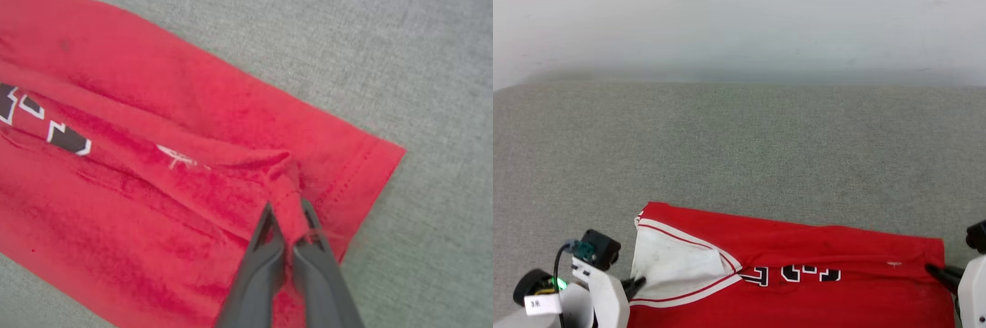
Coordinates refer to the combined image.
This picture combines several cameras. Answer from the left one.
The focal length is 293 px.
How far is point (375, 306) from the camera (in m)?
0.13
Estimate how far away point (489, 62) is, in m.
0.14
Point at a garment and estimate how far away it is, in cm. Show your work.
Pixel: (144, 176)
Edge pixels: (47, 281), (170, 33)
Size in pixels = √((170 − 47)² + (281 − 33)²) = 277 px
True size ≈ 15.0 cm
Depth = focal length × true size ÷ size in pixels = 293 × 15.0 ÷ 277 = 15.9 cm
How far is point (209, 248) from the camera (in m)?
0.14
